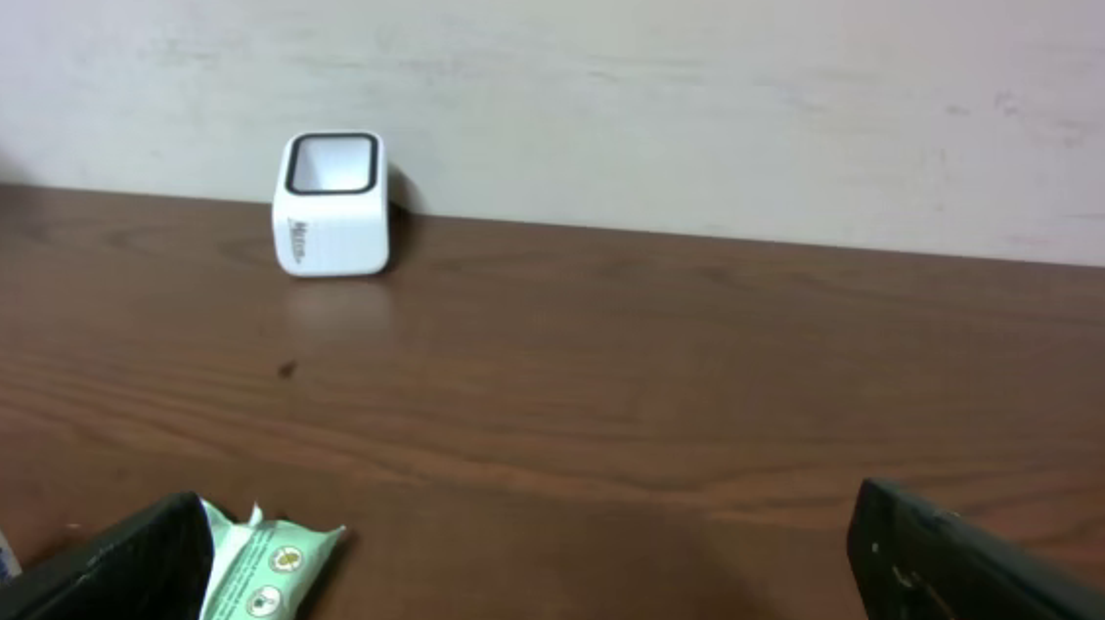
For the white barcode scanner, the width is 86 mm.
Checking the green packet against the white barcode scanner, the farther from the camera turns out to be the white barcode scanner.
